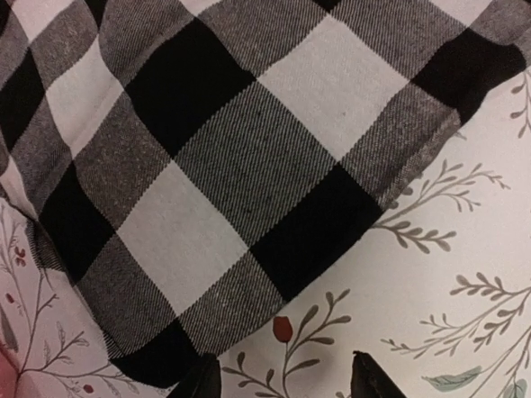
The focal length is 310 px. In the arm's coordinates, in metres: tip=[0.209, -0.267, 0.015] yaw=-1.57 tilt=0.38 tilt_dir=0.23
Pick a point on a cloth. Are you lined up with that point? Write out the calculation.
Cloth: pixel (202, 149)
Where the gripper would land: (290, 344)
Error right in the picture: about -0.028 m
Error up in the picture: about 0.073 m
Picture right, in the arm's axes = (cos(yaw), sin(yaw)) = (cos(-1.57), sin(-1.57)) = (0.001, -1.000)
Picture up, in the arm's axes = (-sin(yaw), cos(yaw)) = (1.000, 0.001)
Move = error right * picture right + error up * picture up = -0.028 * (0.001, -1.000) + 0.073 * (1.000, 0.001) = (0.073, 0.028) m
Target = tip + move = (0.209, -0.267) + (0.073, 0.028) = (0.282, -0.239) m
Distance to move = sqrt(0.073^2 + 0.028^2) = 0.078 m
Lined up (within 0.02 m)? 0.078 >= 0.02, so no
